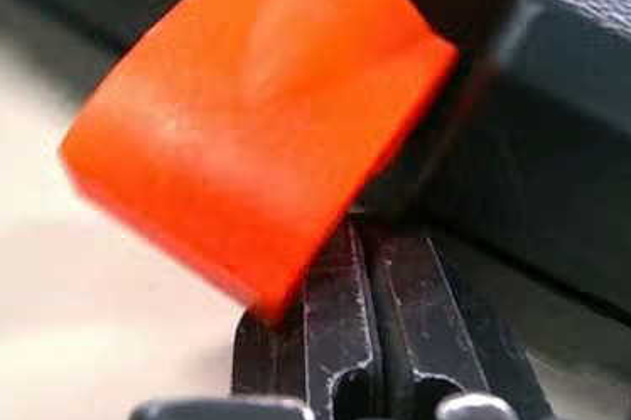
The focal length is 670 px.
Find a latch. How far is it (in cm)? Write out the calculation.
Position in the image: (260, 144)
Opposite edges: (152, 26), (366, 183)
Size in the image = sqrt((366 - 152)**2 + (183 - 26)**2) = 265 px
Actual size ~ 2.9 cm
Depth = focal length * actual size / size in the image = 670 * 2.9 / 265 = 7.3 cm
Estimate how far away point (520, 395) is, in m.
0.062
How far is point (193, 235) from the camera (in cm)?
6.8
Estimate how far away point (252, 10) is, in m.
0.074
